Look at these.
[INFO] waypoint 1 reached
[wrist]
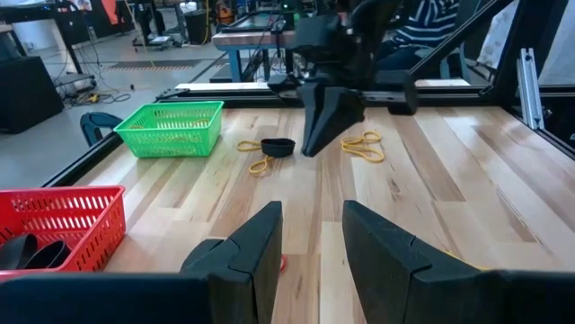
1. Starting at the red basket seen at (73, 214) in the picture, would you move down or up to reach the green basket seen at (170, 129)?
up
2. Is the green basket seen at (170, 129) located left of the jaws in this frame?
yes
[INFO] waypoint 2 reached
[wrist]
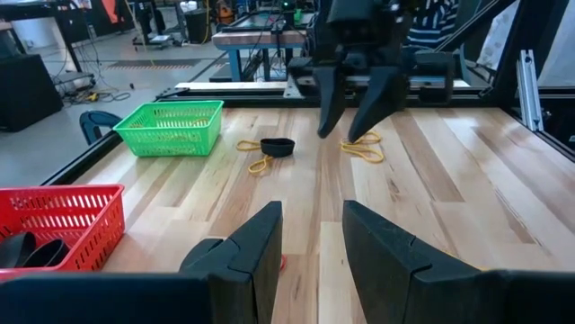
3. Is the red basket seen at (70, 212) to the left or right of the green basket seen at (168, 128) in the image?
left
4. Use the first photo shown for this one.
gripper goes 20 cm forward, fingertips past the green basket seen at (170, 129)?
no
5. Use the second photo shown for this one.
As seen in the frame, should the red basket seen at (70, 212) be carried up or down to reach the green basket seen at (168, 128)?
up
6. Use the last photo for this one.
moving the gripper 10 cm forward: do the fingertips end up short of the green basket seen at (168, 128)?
yes
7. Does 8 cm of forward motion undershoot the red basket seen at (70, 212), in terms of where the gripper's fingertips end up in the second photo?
yes
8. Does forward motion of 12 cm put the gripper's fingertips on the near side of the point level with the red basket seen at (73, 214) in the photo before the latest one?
yes
